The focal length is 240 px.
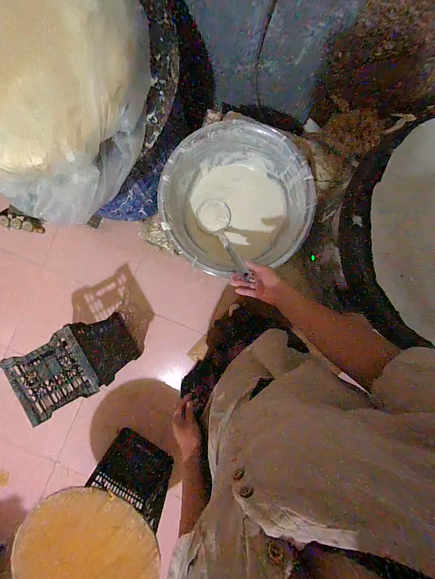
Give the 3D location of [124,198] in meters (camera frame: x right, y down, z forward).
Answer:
(-0.330, -0.321, 0.860)

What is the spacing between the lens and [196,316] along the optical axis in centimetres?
137.2

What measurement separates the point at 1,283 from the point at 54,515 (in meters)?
1.17

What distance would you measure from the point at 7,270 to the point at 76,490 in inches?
46.74

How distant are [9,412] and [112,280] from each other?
0.99 m

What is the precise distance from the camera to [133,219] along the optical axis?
1.05 m

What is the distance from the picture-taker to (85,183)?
1.758ft

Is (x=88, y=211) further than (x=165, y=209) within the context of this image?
No

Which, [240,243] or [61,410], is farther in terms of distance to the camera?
[61,410]

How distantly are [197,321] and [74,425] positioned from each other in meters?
0.99

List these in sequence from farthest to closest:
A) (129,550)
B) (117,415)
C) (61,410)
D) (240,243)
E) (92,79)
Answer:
(61,410), (117,415), (129,550), (240,243), (92,79)

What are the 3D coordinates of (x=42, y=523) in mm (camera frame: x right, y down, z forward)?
(-615, 826, 854)

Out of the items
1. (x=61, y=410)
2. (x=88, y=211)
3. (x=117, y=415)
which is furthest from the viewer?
(x=61, y=410)

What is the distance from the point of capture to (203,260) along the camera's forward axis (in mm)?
791

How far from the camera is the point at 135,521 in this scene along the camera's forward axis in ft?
2.86

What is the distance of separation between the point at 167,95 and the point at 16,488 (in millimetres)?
2016

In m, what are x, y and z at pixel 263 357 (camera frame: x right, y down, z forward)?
(0.104, 0.154, 0.546)

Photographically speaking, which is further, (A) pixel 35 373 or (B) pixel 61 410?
(B) pixel 61 410

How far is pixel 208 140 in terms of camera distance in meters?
0.67

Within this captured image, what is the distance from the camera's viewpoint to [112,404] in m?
1.35

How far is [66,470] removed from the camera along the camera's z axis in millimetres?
1390

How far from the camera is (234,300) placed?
4.204 ft

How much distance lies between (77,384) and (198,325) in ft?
2.06
